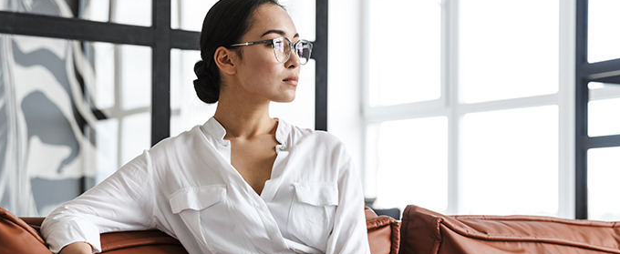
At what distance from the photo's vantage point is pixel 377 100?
733 centimetres

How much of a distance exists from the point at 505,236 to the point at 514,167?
4.06 meters

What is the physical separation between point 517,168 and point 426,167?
1.08 m

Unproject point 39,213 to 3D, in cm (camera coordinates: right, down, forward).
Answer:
(-135, 43, 374)

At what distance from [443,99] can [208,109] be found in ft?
9.33

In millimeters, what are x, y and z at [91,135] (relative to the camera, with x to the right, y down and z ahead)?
(-1139, 43, 3922)

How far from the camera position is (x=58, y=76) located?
3845mm

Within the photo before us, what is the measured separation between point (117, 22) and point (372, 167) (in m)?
3.95

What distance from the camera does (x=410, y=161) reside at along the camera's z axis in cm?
692

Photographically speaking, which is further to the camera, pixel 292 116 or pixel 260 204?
pixel 292 116

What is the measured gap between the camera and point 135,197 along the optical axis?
164 centimetres

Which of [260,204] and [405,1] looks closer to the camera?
[260,204]

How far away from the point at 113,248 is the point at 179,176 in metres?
0.21

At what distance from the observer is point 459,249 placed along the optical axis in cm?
180

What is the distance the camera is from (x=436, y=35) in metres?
6.61

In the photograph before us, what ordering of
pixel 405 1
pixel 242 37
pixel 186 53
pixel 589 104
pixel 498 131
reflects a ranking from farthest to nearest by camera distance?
pixel 405 1
pixel 498 131
pixel 186 53
pixel 589 104
pixel 242 37

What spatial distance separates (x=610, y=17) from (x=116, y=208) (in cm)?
306

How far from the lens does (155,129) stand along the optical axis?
402cm

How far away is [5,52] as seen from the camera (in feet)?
12.0

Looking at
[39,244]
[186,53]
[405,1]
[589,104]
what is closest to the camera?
[39,244]

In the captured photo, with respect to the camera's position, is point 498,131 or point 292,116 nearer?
point 292,116

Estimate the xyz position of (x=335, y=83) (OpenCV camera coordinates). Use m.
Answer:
(0.25, -0.43, 7.33)

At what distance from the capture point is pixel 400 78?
6.97 metres
